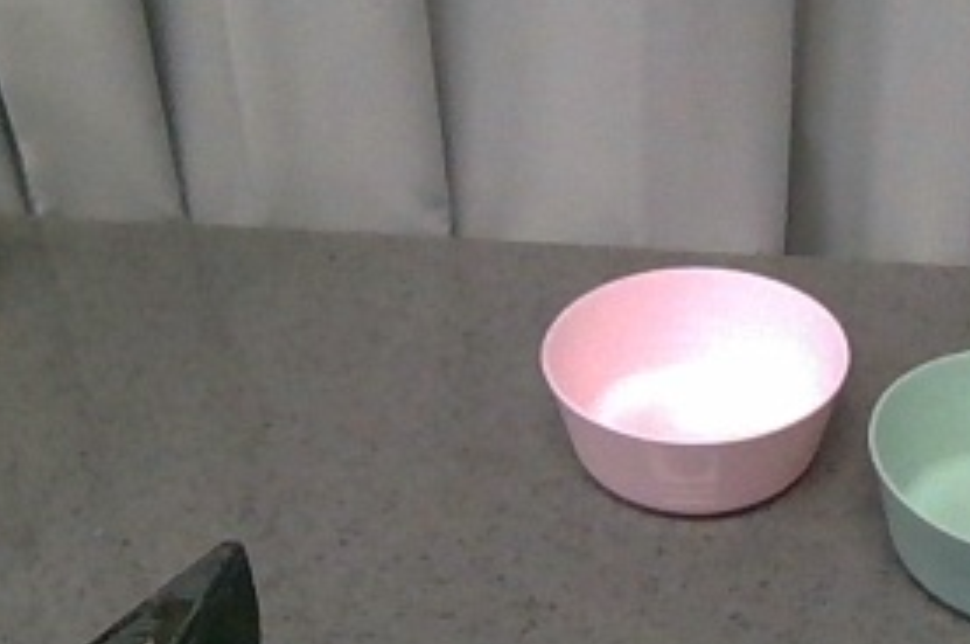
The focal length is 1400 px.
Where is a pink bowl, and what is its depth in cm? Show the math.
Pixel: (698, 376)
Edges: (555, 390), (838, 390)
Span in pixels = 838 - 555 = 283 px
True span ≈ 11.2 cm
Depth = focal length · true span / span in pixels = 1400 · 11.2 / 283 = 55.4 cm
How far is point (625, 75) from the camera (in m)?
0.659
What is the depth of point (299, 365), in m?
0.617
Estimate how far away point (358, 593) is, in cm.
49.2
